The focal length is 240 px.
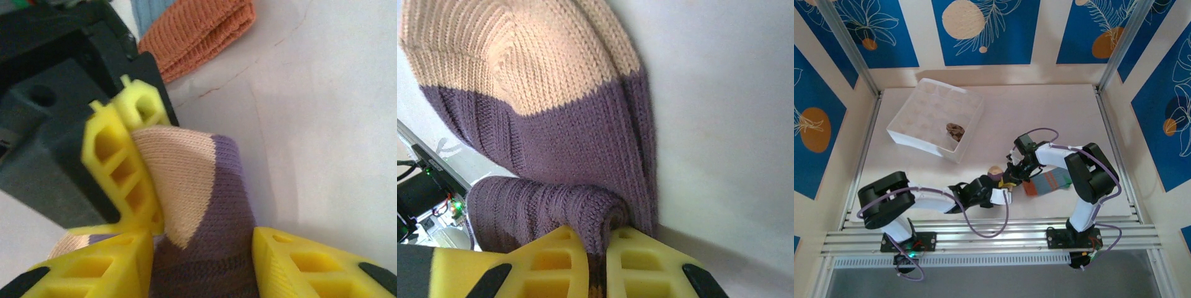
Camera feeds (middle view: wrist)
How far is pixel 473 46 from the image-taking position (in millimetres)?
82

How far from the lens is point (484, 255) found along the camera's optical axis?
88mm

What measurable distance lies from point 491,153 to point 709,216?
0.086 metres

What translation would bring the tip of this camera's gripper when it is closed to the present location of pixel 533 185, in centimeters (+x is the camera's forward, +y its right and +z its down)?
(0.5, -2.6, -1.9)

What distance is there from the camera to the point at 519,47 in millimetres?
71

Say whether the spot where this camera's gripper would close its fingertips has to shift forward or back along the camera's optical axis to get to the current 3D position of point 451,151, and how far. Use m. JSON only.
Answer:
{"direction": "forward", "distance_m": 0.183}

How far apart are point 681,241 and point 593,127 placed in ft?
0.166

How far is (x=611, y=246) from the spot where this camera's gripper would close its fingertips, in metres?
0.022

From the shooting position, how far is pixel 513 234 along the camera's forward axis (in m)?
0.105

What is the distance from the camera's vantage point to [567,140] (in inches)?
2.99

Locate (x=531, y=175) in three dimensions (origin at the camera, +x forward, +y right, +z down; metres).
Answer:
(0.098, -0.025, 0.011)

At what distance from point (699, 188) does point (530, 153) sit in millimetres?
59

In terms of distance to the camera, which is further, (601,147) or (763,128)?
(601,147)

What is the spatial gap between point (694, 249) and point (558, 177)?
0.053 meters

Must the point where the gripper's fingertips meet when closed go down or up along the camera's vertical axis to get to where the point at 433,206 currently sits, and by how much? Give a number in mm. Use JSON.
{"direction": "down", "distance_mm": 58}

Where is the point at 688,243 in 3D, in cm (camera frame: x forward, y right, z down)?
(8.2, 3.2, 3.2)

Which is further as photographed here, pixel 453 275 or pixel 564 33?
pixel 453 275

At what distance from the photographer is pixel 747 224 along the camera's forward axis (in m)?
0.062

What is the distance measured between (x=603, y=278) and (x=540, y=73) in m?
0.063

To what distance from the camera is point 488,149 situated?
0.103 metres

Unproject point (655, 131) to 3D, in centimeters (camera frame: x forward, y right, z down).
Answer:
(6.6, 1.7, -0.5)

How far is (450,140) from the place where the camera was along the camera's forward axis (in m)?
0.252

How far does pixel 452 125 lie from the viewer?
4.02 inches

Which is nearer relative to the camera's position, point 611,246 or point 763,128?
point 763,128
